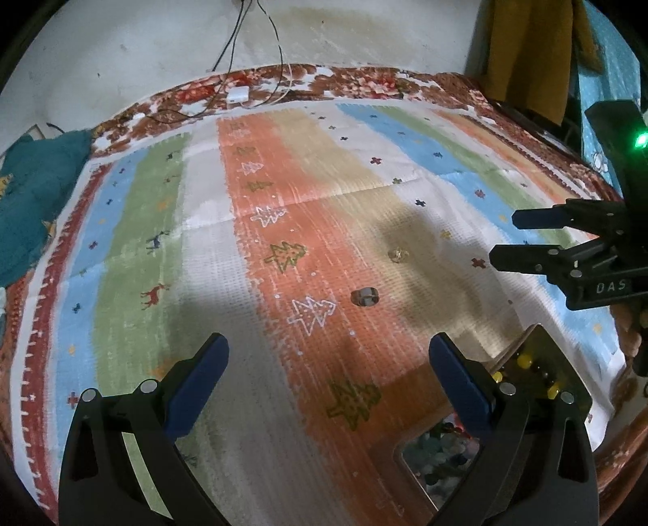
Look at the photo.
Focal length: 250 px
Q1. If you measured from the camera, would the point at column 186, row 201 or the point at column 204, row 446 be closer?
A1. The point at column 204, row 446.

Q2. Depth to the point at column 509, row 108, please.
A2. 78.0 cm.

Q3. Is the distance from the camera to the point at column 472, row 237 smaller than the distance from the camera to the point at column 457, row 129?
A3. Yes.

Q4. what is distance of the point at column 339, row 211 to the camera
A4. 29.0 cm.

